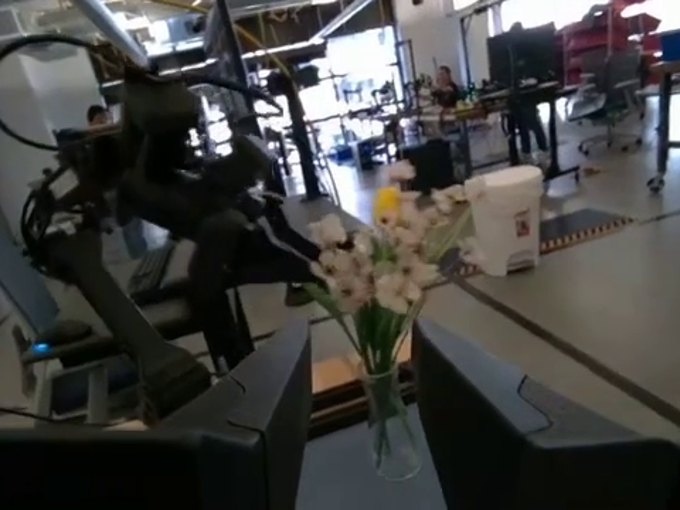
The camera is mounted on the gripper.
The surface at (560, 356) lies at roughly 209.4 cm from the camera.
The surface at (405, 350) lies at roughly 75.6 cm from the camera.
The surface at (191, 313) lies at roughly 98.7 cm from the camera.
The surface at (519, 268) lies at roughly 296.2 cm from the camera.
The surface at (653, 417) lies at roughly 167.0 cm from the camera.
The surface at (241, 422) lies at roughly 5.9 cm from the camera.
